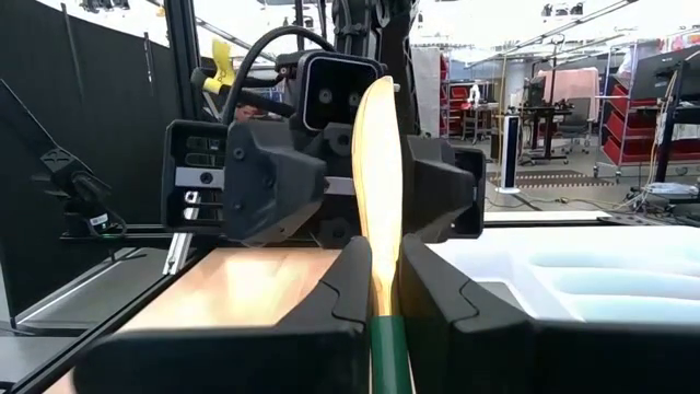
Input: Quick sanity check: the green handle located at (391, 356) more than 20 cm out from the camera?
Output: No.
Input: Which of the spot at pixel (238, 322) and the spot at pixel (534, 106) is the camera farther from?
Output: spot at pixel (534, 106)
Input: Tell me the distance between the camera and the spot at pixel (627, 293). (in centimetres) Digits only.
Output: 37
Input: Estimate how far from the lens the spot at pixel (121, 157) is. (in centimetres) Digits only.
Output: 263
